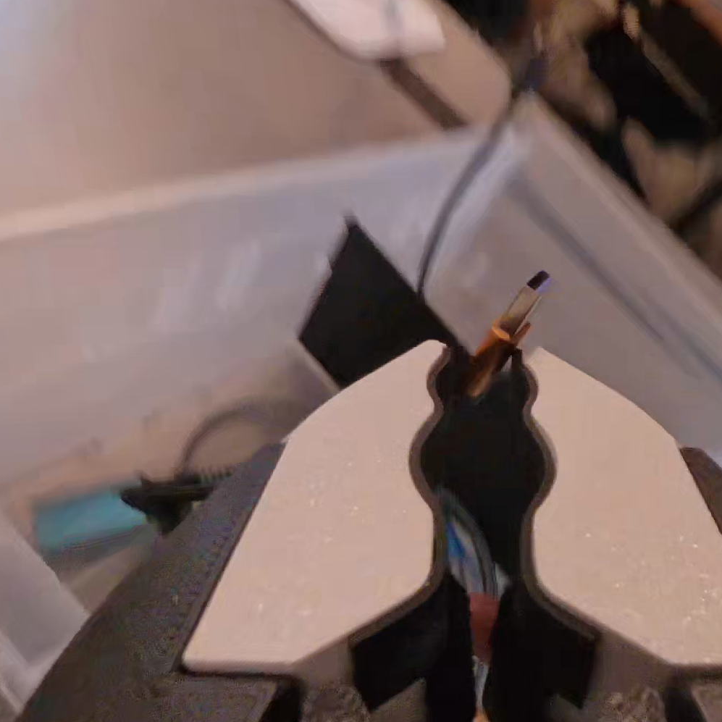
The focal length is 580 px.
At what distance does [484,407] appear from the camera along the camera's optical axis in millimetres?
225

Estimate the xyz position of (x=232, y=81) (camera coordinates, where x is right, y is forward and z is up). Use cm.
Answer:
(-6.9, 38.5, 16.8)

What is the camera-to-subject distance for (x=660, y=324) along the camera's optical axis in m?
0.29

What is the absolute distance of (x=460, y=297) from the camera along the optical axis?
1.189 feet

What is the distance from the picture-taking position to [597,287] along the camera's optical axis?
1.039 ft

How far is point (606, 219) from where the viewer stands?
296 millimetres

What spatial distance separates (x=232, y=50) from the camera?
1.328 feet

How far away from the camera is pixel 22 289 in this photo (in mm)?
160

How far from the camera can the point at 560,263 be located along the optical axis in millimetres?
326

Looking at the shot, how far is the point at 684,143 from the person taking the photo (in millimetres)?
1672
